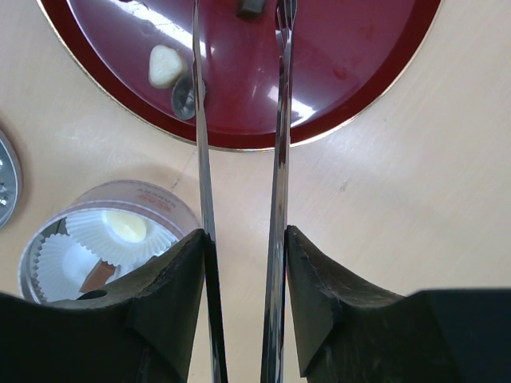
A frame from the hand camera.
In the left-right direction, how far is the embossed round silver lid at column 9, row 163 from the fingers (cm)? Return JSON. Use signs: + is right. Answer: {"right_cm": -20.1}
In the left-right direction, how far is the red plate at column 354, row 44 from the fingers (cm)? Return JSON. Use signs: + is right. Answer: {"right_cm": 8.7}
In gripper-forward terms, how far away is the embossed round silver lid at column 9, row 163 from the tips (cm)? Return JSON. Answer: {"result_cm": 10.6}
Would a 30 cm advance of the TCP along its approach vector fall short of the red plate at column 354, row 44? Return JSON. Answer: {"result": false}
